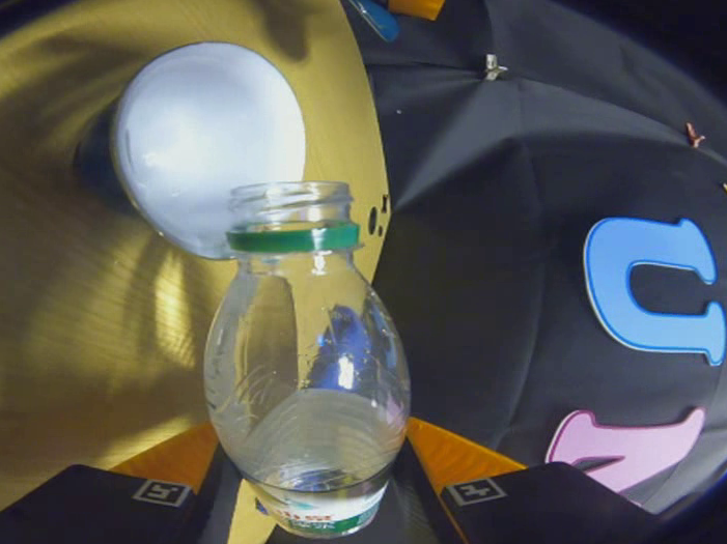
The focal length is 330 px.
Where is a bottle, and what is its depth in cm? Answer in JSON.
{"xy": [306, 377], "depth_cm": 8.8}
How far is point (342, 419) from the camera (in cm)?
9.1
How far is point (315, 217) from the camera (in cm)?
8.4
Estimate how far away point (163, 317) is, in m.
0.139
